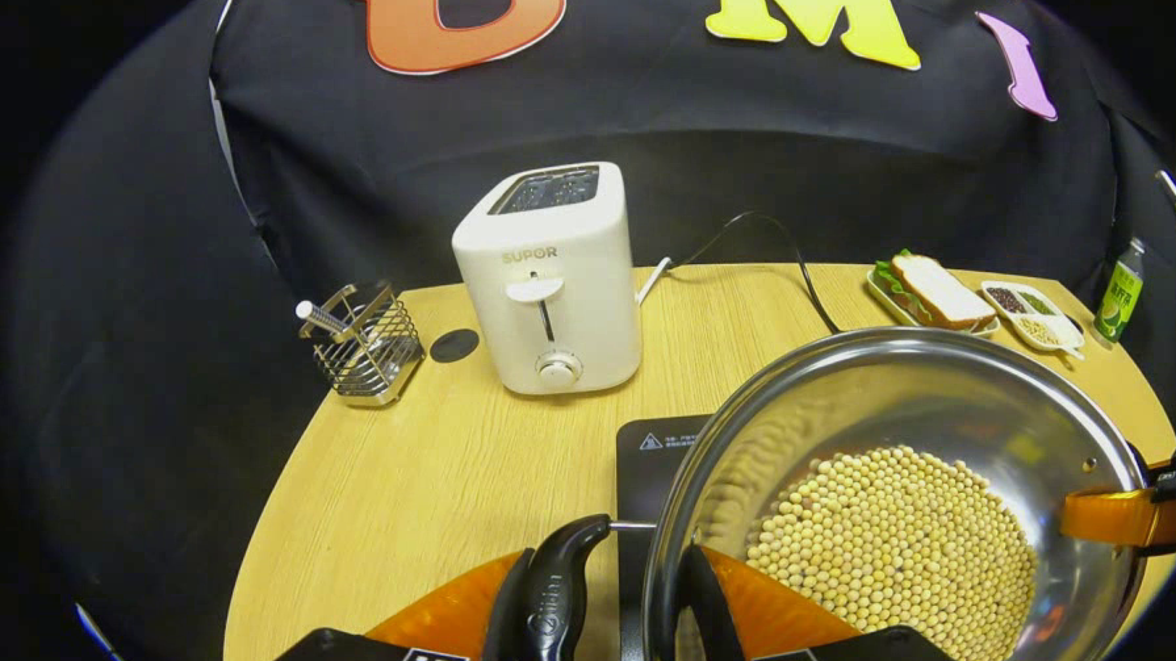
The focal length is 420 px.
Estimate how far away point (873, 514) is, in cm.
16.6
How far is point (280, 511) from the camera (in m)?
0.241
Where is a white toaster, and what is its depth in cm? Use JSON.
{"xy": [543, 256], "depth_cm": 23.6}
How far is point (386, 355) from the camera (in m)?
0.324
